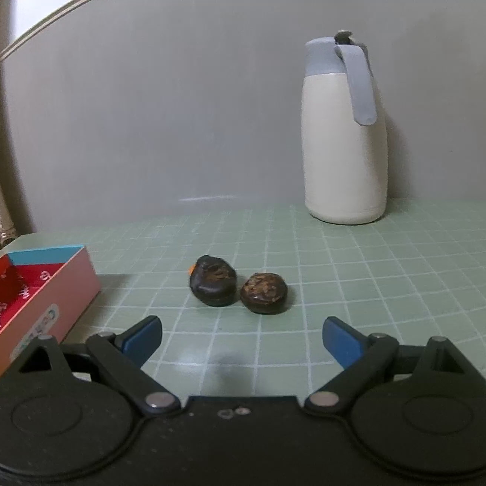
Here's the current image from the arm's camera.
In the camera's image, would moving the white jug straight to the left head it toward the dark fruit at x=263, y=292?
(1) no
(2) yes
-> (2) yes
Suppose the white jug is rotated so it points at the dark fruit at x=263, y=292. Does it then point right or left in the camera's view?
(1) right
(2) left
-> (2) left
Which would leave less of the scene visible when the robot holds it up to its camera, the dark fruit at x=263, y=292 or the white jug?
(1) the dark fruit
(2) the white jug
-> (2) the white jug
